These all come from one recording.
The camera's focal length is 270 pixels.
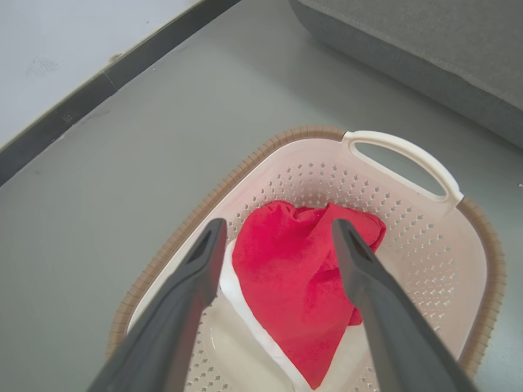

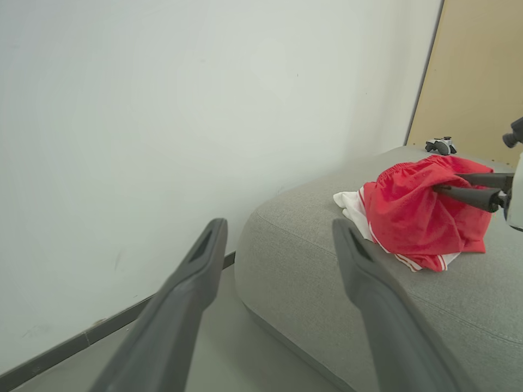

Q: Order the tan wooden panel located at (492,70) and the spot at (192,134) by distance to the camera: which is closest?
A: The spot at (192,134)
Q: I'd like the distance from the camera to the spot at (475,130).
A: Approx. 163 cm
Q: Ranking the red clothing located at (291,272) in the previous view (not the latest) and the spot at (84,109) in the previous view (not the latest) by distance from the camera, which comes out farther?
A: The spot at (84,109) in the previous view (not the latest)
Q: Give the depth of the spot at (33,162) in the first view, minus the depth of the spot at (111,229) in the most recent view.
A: -8 cm
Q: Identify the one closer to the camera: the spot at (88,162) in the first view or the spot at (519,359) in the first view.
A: The spot at (519,359) in the first view
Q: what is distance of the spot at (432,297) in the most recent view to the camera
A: Approx. 36 cm
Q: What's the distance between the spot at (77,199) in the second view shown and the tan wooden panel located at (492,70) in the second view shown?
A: Approx. 217 cm
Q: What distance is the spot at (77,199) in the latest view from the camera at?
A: Approx. 55 cm
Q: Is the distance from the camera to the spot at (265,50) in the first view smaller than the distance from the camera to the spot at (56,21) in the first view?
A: No
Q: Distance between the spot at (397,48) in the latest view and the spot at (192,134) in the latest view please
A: Approx. 130 cm
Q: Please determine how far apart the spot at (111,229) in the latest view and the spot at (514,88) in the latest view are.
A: Approx. 217 cm
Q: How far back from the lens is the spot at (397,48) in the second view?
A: Approx. 135 cm
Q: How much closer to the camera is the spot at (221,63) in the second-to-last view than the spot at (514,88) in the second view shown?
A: 85 cm
